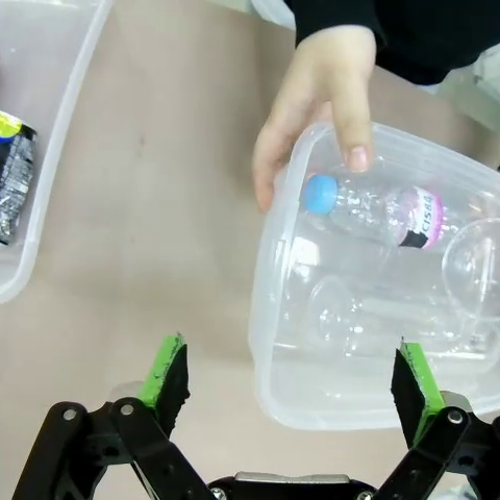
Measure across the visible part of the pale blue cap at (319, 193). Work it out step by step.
Real size ≈ 3.1 cm
Edge pixels: (317, 212), (322, 174)
Size in pixels = sqrt((322 - 317)^2 + (212 - 174)^2) = 38 px
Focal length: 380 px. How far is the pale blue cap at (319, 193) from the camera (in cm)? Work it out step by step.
Depth = focal length * real size / size in pixels = 380 * 3.1 / 38 = 31.0 cm
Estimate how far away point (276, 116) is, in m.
0.263
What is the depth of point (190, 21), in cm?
34.0
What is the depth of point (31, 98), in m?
0.294
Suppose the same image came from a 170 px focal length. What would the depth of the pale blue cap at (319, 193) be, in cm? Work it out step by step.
Depth = focal length * real size / size in pixels = 170 * 3.1 / 38 = 13.9 cm
